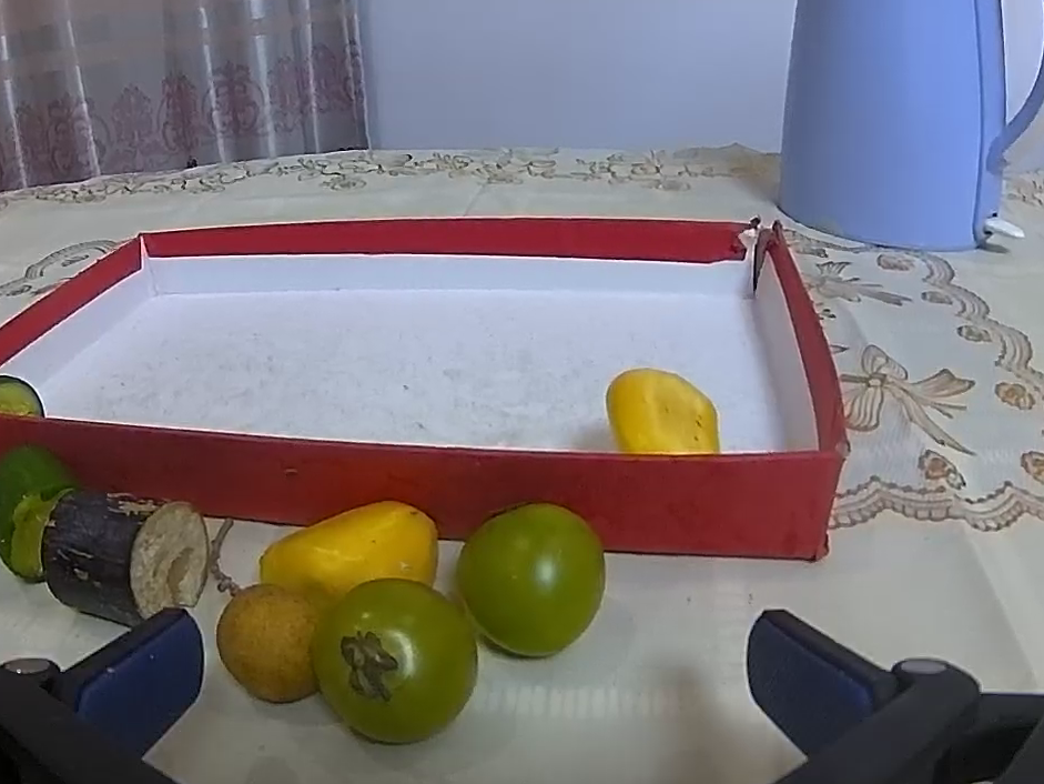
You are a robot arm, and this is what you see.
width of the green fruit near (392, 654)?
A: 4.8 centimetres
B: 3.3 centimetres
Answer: B: 3.3 centimetres
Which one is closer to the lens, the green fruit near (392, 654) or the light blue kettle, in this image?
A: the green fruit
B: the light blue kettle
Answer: A: the green fruit
